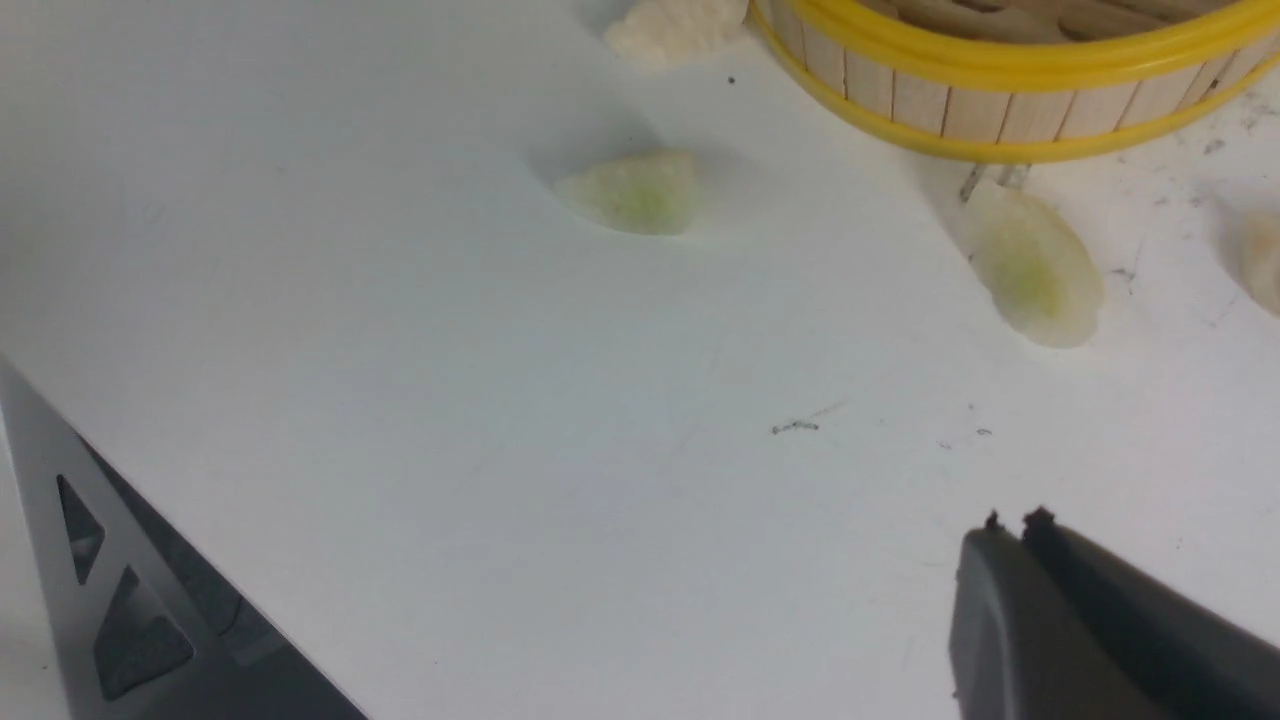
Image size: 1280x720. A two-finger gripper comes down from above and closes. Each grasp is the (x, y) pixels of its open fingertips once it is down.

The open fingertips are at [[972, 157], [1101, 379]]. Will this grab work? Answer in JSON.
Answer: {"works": false, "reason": "blocked"}

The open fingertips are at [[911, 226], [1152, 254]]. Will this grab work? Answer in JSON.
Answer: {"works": true}

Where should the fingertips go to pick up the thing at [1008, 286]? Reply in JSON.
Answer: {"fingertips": [[962, 295], [1107, 233]]}

